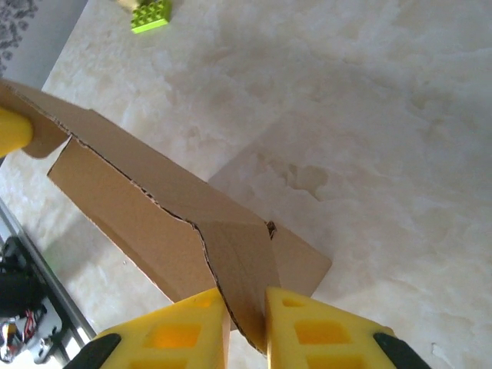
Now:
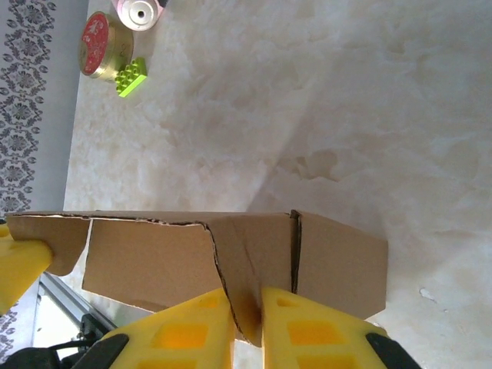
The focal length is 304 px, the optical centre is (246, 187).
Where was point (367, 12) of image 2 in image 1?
[406, 58]
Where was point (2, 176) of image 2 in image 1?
out of view
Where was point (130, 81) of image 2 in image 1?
[148, 21]
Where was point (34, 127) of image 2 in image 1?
[22, 21]
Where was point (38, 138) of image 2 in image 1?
[23, 35]
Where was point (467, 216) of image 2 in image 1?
[420, 273]
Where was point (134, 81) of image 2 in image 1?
[153, 22]
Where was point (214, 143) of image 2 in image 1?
[214, 118]
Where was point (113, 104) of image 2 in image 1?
[121, 36]
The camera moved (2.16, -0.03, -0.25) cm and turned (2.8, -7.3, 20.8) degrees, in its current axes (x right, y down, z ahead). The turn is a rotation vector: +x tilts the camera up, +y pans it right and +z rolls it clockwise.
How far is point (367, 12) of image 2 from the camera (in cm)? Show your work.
In image 1: (406, 58)
Lens distortion: small
Without the rotation = (406, 58) rotated by (-2.8, 7.3, -20.8) degrees = (395, 10)
Shift in x = 395 − 367 = 28 px
Pixels from centre = 395 − 246 = 149 px
Depth = (focal length × move right − pixels from centre × move ahead) ÷ shift = (304 × 2.16 − 149 × (-0.25)) ÷ 28 = (656.64 − (-37.25)) ÷ 28 = 693.89 ÷ 28 = 24.8 cm
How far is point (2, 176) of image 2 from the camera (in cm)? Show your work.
In image 1: out of view, so can't triangulate
Depth by eye ≈ 55.9 cm
